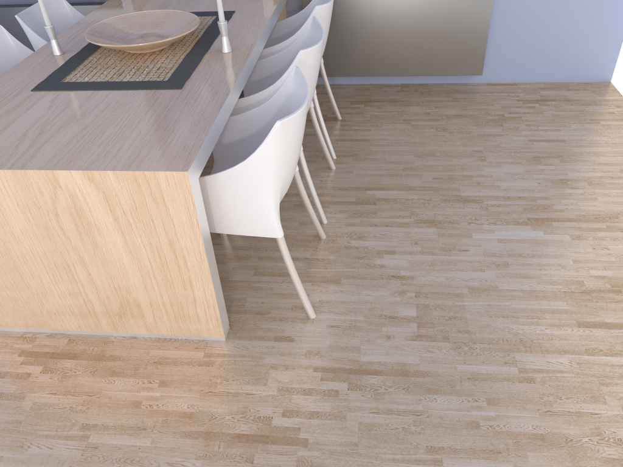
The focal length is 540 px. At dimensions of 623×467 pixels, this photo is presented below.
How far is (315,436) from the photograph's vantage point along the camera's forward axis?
1.64 m

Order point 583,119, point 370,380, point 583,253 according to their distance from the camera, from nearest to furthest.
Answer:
point 370,380 → point 583,253 → point 583,119

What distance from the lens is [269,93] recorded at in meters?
2.16

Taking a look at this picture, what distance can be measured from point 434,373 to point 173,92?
1358 millimetres

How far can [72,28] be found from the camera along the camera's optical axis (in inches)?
105

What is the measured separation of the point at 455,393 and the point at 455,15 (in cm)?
248

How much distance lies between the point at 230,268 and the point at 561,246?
1.40 meters

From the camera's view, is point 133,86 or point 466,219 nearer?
point 133,86

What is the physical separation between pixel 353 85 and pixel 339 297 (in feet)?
6.80

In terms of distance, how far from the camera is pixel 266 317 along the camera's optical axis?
6.71ft

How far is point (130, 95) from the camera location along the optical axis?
198 cm

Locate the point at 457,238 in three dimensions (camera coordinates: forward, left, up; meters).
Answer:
(2.36, -0.64, -0.02)

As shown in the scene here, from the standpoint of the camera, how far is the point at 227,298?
2.14m

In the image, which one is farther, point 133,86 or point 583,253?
point 583,253

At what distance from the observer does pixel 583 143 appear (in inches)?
116

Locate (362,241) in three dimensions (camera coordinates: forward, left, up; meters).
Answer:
(2.38, -0.23, -0.03)

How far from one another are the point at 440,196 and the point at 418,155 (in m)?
0.41

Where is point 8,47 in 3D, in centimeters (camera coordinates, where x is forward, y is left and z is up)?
(257, 144, 89)

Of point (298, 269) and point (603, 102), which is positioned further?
point (603, 102)

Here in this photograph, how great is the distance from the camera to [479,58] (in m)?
3.48

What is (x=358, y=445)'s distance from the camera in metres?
1.61

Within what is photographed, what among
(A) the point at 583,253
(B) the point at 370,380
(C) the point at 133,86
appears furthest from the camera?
(A) the point at 583,253

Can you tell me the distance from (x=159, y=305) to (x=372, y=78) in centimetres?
245
